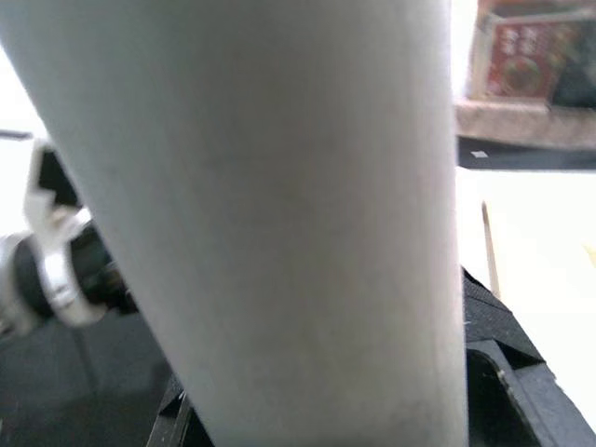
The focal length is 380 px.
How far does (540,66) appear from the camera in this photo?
864 millimetres

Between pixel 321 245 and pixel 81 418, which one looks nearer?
pixel 321 245

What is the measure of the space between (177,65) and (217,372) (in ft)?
0.133

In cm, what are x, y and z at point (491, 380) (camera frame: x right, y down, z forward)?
(3.2, 2.7, 6.3)

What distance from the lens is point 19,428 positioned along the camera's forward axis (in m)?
0.254

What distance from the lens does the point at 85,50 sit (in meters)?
0.036

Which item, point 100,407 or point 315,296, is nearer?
point 315,296

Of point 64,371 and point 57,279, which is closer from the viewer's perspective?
point 57,279

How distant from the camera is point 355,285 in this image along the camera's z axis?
0.154 ft

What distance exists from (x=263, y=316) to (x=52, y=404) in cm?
30.5

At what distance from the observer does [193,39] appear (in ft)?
0.114

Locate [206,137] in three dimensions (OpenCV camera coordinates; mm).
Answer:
(-9, -8, 38)

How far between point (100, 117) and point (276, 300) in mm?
28

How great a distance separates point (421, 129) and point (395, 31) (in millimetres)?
11

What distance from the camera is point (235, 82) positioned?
0.037 metres

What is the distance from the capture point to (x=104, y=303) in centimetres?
22.8

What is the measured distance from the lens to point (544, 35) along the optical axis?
846 millimetres
